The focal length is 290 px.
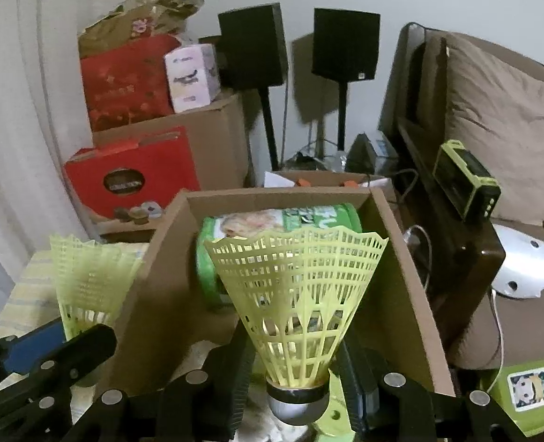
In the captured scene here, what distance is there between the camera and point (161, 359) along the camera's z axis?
22.9cm

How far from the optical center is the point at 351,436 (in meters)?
0.154

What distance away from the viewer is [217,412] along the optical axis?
64 mm

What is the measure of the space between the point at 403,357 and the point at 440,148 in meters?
0.436

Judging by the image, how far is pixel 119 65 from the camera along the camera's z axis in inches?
21.51

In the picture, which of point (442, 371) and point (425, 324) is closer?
point (442, 371)

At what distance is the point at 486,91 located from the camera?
0.575 m

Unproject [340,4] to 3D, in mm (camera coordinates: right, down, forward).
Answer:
(204, -723, 738)

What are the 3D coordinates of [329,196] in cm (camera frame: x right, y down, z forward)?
(6.3, -2.8, 31.3)

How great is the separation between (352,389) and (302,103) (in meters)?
1.025

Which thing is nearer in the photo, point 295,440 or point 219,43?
point 295,440

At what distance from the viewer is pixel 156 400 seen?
68mm

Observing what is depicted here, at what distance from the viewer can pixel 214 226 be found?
0.257 m

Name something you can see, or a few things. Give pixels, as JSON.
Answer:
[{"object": "can", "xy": [279, 224]}]

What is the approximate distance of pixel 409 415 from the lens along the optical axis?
53 mm

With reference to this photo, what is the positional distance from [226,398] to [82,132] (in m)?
0.785

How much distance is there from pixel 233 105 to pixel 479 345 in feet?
2.555

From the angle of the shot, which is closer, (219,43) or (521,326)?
(521,326)
